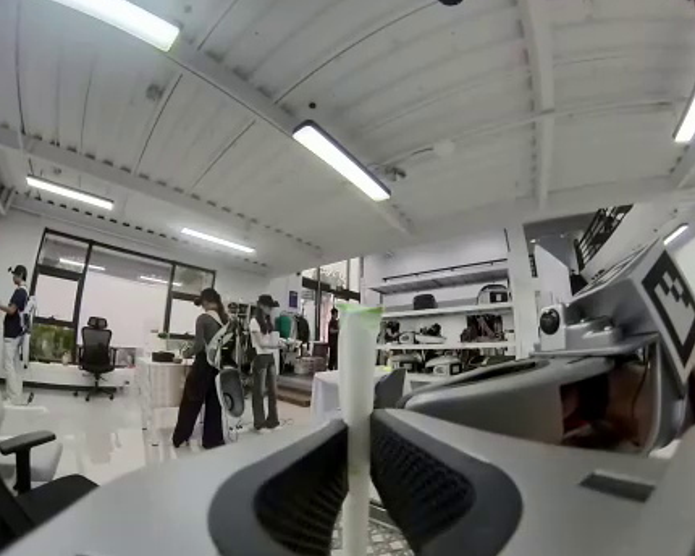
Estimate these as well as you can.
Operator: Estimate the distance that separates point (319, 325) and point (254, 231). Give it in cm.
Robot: It's about 254.5 cm.
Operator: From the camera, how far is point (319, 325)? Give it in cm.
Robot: Around 517.5 cm.
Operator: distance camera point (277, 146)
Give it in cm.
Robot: Approximately 203.1 cm.
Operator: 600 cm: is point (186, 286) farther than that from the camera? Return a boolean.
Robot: False
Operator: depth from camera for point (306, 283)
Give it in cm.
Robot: Maybe 525.3 cm.
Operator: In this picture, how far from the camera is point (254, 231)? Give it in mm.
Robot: The depth is 3463 mm.
